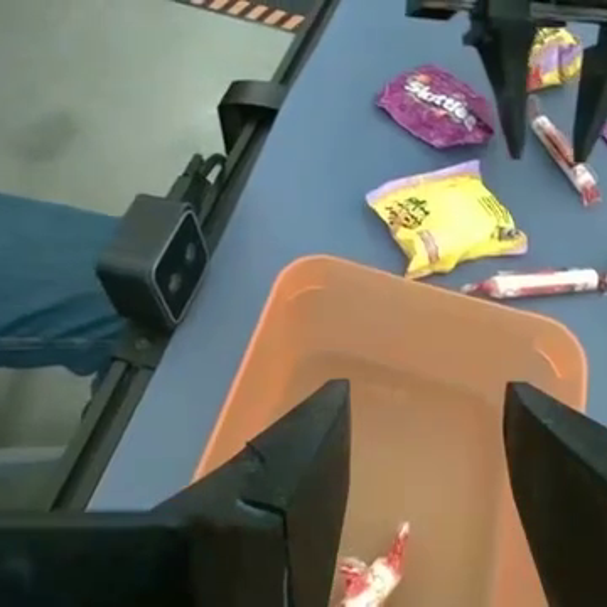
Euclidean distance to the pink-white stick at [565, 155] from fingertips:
30 centimetres
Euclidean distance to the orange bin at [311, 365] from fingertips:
16 centimetres
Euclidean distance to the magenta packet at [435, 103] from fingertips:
31 centimetres
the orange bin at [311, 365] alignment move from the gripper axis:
left by 5 centimetres, then down by 6 centimetres
